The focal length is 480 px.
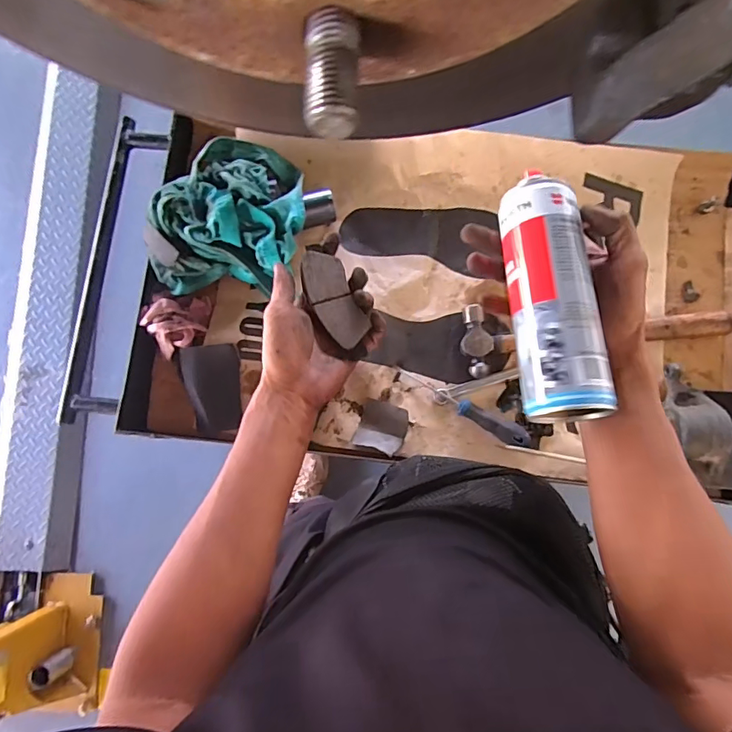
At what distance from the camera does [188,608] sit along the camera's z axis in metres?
0.344

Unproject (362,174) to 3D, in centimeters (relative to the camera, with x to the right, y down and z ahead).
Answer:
(-0.5, -26.7, 66.8)

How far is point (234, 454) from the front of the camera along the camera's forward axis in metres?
0.407

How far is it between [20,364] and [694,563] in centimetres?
166.7

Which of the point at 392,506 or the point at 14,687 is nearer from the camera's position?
the point at 392,506

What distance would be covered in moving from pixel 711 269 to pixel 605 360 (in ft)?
1.361

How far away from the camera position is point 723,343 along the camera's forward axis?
62.9 centimetres

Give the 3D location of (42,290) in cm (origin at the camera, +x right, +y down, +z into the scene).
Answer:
(-98.7, -23.0, 146.3)

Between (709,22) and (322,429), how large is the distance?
1.856ft

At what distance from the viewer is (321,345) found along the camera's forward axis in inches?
18.34

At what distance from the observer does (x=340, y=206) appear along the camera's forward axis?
67.6 cm

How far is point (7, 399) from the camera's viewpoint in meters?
1.438

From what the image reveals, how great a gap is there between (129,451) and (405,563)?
4.206ft

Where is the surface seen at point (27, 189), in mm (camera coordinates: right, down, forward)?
(-1063, -553, 1505)

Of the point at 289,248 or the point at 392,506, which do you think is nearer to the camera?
the point at 392,506

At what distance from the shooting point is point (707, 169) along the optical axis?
647 mm

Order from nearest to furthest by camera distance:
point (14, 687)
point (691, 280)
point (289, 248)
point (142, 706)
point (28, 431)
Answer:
point (142, 706) < point (289, 248) < point (691, 280) < point (14, 687) < point (28, 431)

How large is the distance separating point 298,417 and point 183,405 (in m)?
0.281

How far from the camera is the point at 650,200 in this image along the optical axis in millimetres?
653

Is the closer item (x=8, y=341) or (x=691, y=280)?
(x=691, y=280)

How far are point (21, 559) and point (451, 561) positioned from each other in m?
1.502

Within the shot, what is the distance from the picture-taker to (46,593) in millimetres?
1366

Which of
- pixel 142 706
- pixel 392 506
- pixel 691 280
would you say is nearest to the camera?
pixel 142 706
